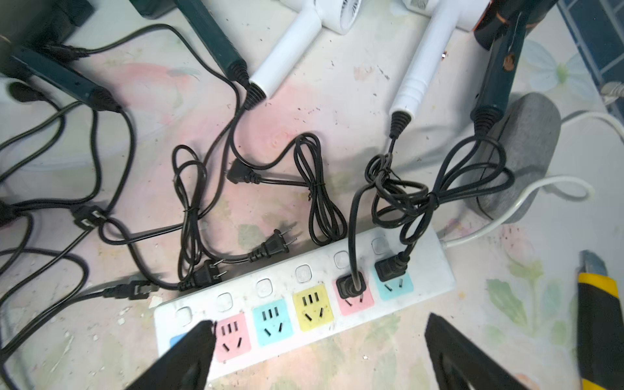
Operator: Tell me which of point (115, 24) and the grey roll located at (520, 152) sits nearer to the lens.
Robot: The grey roll located at (520, 152)
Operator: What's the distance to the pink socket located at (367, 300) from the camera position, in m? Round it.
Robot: 0.22 meters
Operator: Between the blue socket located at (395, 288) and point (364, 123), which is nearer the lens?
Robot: The blue socket located at (395, 288)
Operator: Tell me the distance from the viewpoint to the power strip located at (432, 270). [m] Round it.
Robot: 0.22 meters
